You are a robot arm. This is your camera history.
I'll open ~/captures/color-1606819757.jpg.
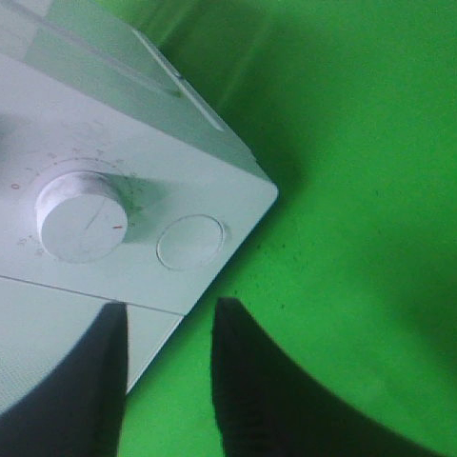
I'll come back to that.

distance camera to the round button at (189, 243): 23.3 centimeters
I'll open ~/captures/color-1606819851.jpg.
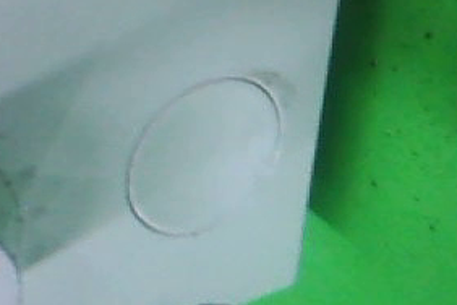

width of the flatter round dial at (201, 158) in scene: 3.3 centimeters
